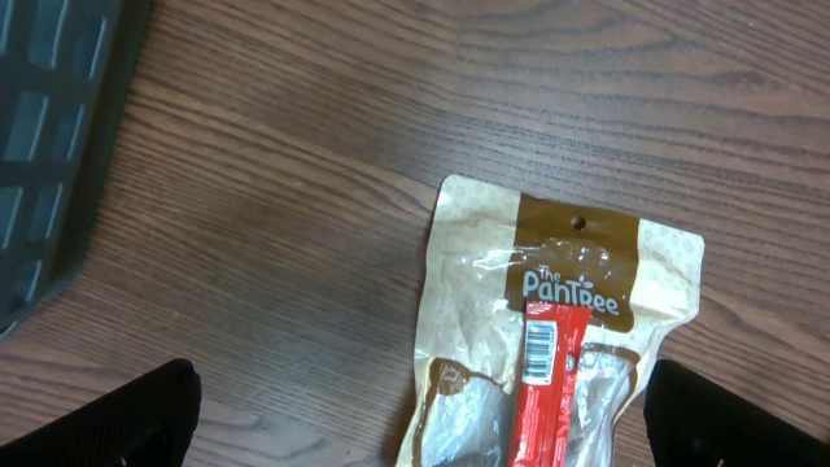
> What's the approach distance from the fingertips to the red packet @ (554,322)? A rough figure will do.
101 mm
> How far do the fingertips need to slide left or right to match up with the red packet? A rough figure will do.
Right by 71 mm
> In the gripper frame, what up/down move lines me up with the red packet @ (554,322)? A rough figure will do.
Down by 62 mm
